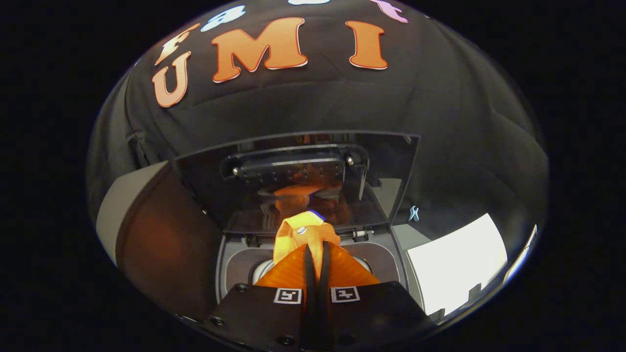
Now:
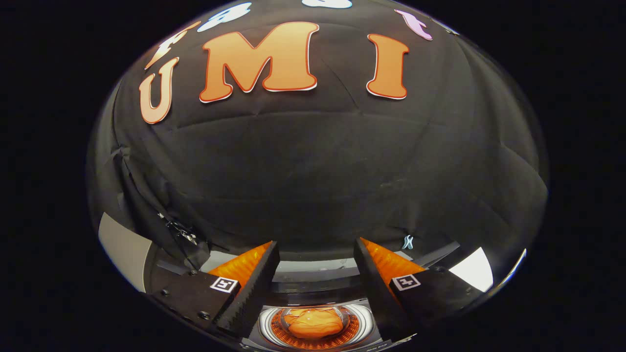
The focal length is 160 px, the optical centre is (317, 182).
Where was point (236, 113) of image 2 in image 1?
[244, 87]
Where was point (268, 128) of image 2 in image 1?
[271, 97]
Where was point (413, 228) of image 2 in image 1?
[417, 197]
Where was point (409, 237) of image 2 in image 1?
[414, 208]
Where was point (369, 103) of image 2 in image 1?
[354, 73]
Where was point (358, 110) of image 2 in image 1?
[344, 78]
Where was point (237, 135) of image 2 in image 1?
[246, 106]
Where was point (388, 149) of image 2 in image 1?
[378, 112]
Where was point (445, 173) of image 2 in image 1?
[441, 138]
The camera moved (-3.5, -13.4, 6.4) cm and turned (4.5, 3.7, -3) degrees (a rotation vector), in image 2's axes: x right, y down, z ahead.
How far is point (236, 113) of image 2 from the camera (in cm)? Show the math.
In image 1: (244, 87)
Lens distortion: too large to triangulate
Estimated depth ≈ 37.8 cm
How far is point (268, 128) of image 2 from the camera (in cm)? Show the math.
In image 1: (271, 97)
Lens distortion: too large to triangulate
Estimated depth ≈ 42.6 cm
